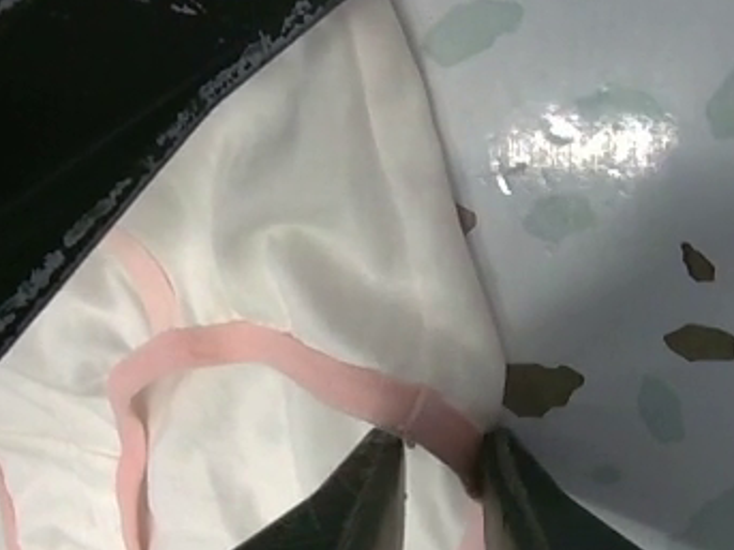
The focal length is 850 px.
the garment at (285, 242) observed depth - 0.147 meters
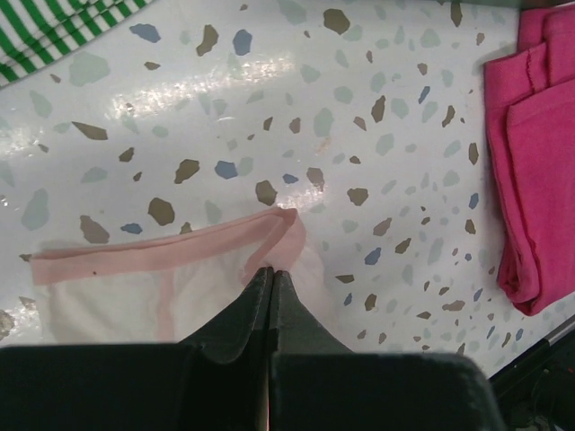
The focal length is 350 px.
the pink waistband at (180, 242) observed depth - 0.232 meters
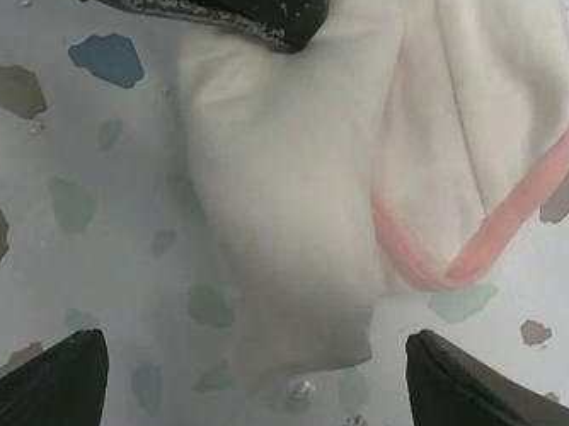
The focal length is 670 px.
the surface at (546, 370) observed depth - 0.202 meters
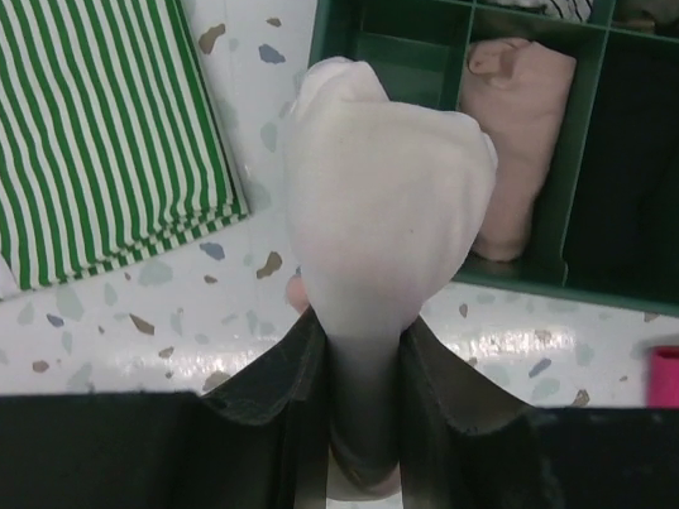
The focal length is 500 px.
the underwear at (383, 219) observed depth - 0.112 meters
